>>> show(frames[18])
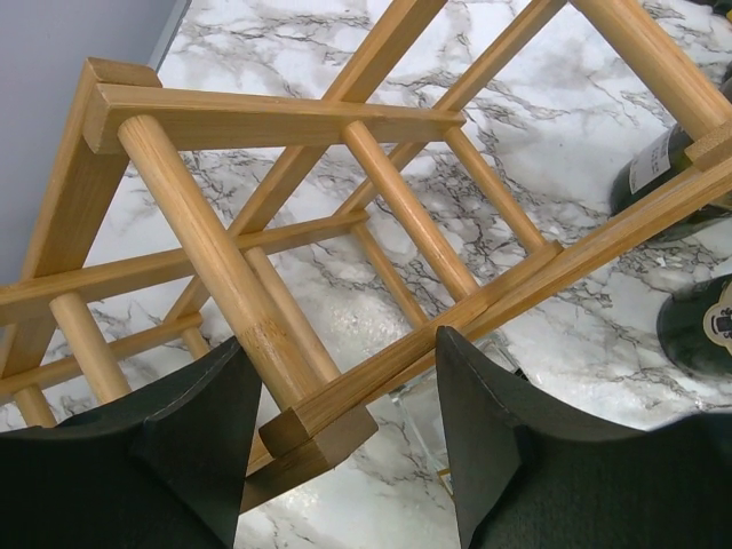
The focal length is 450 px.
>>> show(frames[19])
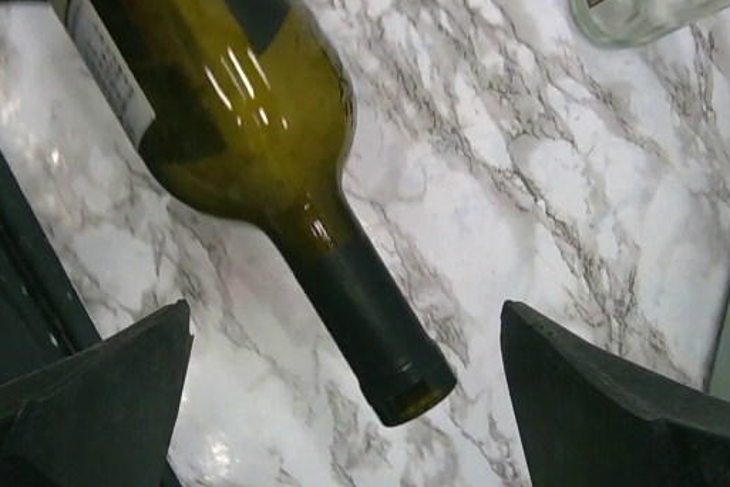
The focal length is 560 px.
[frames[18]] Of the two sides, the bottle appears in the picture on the right.
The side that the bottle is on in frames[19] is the left.
